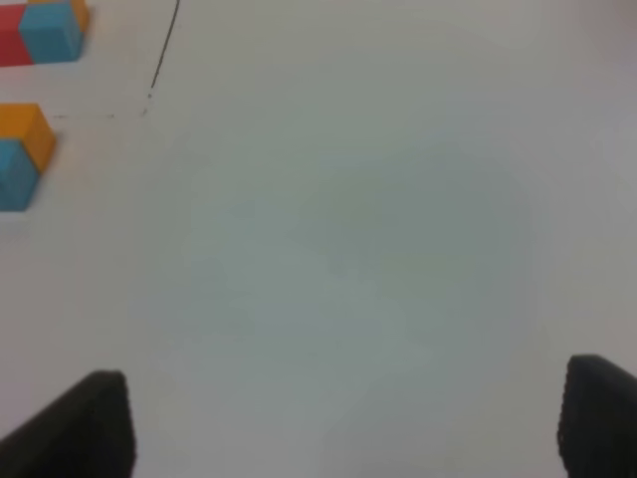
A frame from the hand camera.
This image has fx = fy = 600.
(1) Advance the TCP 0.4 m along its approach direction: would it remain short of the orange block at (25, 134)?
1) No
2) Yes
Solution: 1
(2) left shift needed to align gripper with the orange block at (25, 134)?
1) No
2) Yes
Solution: 2
